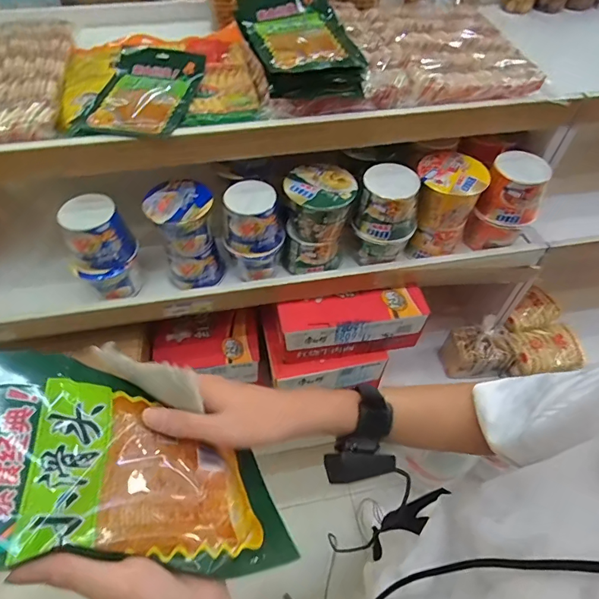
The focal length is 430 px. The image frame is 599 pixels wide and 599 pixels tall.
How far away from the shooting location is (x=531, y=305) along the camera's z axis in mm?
1289

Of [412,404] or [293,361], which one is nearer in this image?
[412,404]

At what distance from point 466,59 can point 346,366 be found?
73.8 cm

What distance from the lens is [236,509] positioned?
364 millimetres

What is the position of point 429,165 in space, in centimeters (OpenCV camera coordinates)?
(27.5, -28.4, 90.3)

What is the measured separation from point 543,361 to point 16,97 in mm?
1379

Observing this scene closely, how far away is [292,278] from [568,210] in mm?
773

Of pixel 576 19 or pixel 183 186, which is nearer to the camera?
pixel 183 186

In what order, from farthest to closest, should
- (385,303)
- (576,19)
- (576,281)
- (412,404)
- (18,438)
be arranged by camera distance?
(576,281), (576,19), (385,303), (412,404), (18,438)

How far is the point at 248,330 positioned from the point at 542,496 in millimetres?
864

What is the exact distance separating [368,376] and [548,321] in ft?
2.02

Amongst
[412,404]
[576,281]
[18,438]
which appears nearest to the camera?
[18,438]

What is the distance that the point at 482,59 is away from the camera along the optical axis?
0.90m

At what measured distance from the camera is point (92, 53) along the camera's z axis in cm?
100.6

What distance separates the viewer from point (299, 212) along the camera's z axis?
0.86 m

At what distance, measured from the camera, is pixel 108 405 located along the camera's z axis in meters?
0.35

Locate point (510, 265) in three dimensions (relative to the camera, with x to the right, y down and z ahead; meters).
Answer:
(0.502, -0.080, 1.015)

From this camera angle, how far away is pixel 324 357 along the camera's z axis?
1.05m

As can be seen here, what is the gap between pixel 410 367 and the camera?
4.783 ft

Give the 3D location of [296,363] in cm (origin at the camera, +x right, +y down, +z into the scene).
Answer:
(-0.6, 15.7, 103.6)

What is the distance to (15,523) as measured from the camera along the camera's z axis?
277mm

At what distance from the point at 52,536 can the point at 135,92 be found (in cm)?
81.6

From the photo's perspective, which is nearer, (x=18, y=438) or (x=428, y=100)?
(x=18, y=438)
